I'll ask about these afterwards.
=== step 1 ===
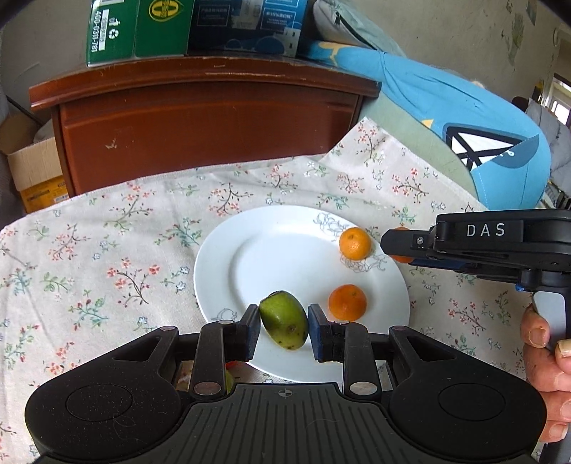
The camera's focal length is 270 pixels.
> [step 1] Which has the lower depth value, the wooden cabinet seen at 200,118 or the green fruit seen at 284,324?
green fruit
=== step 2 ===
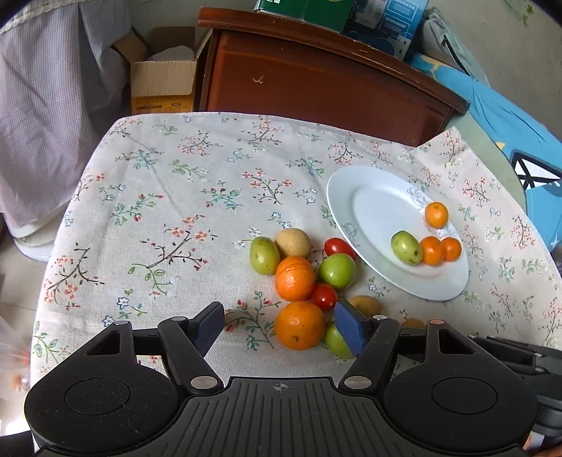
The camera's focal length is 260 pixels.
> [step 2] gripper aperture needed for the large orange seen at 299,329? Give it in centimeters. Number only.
3.3
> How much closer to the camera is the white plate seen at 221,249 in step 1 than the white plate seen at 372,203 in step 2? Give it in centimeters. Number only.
5.5
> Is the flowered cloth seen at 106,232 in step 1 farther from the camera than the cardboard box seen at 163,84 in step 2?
No.
